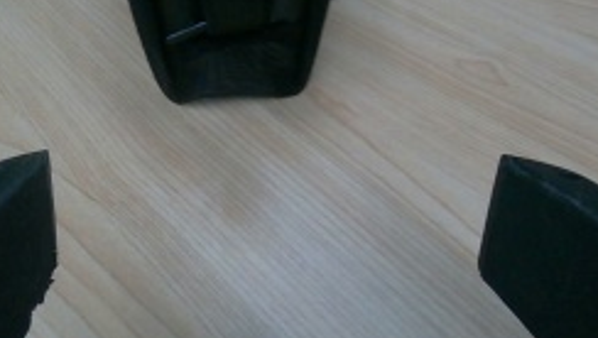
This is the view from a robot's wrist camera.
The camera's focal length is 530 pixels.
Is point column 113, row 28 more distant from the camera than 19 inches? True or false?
False.
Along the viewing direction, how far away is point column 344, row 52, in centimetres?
23.0
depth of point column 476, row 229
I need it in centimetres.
17.8
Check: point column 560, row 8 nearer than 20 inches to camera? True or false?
True.
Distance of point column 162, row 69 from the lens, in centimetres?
18.9
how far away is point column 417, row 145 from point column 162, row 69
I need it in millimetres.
96
